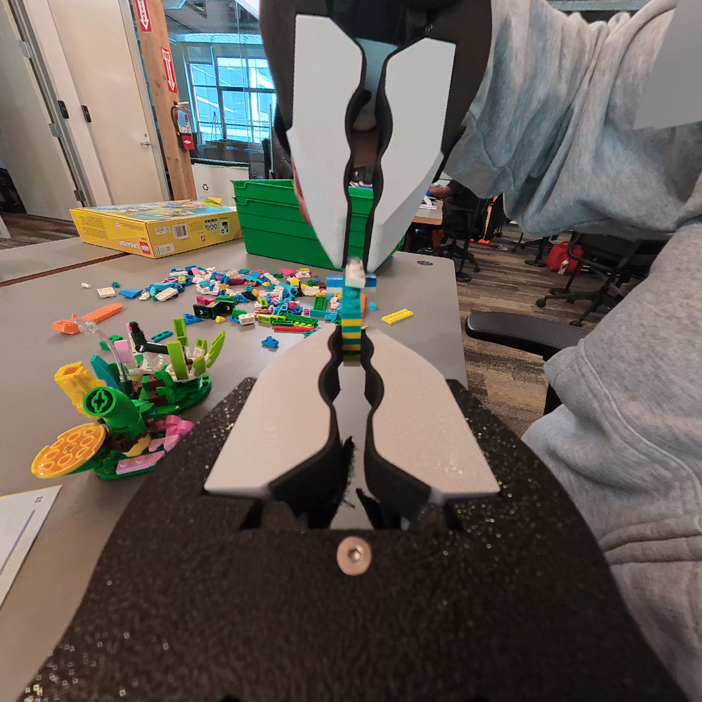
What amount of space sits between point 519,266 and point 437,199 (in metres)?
1.708

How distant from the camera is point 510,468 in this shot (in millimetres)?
68

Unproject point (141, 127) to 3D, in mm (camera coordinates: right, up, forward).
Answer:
(-2823, 3005, 3966)

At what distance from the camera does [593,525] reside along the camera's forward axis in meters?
0.162

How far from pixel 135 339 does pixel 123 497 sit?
102mm

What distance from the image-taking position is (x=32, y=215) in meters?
3.774

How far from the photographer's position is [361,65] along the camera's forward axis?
0.378ft

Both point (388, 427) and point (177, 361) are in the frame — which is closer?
point (388, 427)

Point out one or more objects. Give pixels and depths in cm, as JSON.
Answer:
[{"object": "white plate", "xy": [355, 274], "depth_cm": 12.6}, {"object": "yellow box", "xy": [159, 224], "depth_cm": 51.2}, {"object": "green bin", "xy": [273, 220], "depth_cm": 54.3}, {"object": "grey table", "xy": [45, 304], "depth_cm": 35.0}]

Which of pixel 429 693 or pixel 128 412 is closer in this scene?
pixel 429 693

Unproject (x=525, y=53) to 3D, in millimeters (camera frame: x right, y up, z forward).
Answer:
(118, 201, 199)

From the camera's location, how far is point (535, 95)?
0.712 feet

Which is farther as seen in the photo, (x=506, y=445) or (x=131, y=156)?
(x=131, y=156)

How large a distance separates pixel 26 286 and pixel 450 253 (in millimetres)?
3217

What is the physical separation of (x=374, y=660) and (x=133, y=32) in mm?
5963

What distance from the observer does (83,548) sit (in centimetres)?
14.3

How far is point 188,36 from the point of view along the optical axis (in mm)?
4461

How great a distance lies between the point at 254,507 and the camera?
0.061 meters
